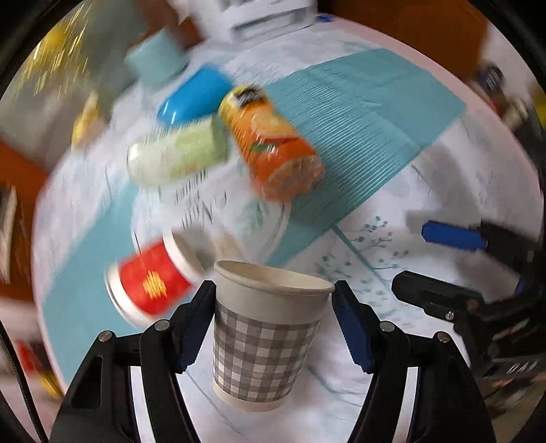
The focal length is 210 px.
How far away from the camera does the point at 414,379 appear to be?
0.13 m

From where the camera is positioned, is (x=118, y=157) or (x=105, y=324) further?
(x=118, y=157)

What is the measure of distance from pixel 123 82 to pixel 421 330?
0.80 metres

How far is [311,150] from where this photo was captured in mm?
157

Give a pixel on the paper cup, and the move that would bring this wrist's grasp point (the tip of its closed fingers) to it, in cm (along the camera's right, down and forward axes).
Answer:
[264, 337], offset (-0.3, 1.3, -4.5)

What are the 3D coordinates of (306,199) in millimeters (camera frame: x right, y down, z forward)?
(34, -31, 202)

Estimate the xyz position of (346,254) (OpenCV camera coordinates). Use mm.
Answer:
(68, 21, 182)

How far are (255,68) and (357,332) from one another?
39.6 centimetres

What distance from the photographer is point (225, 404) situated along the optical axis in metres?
0.15

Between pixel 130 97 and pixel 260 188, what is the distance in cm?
48.4

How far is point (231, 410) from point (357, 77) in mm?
474

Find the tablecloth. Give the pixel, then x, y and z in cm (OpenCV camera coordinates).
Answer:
[427, 191], at (17.4, -4.5, 18.5)

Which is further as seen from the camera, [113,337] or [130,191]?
[130,191]

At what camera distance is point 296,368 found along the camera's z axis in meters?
0.10

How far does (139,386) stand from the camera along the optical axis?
0.17 metres

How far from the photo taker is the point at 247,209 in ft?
0.68

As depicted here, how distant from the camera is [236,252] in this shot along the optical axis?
198mm

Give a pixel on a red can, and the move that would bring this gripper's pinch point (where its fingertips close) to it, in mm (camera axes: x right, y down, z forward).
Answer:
[150,279], offset (-98, 5, 16)

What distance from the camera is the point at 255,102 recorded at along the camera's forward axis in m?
0.18

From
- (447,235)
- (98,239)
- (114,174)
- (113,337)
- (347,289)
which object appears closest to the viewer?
(113,337)
